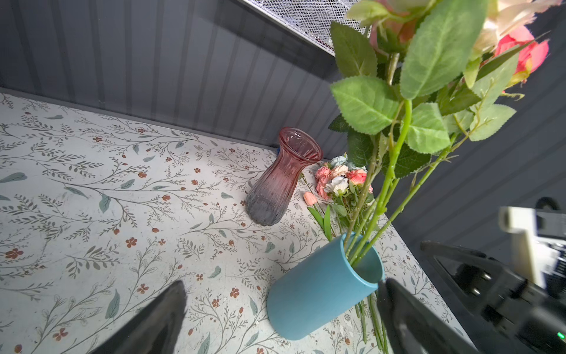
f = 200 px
the surface at (375, 286) / the surface at (94, 281) distance - 15.4 inches
the surface at (182, 96) distance from viewpoint - 22.3 inches
blue vase position in the image - (321, 294)
